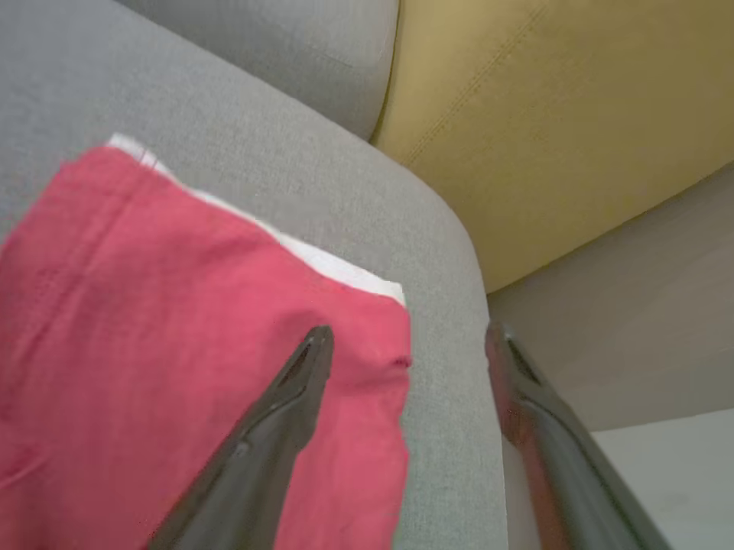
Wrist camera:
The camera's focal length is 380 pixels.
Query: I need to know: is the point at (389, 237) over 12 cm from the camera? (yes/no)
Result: yes
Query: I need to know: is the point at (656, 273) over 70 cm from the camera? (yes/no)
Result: no
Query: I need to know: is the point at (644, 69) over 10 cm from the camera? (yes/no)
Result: yes
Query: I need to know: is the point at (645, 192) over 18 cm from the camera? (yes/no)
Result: yes
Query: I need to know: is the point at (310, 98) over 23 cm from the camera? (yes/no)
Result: yes
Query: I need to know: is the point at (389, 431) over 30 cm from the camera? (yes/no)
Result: no
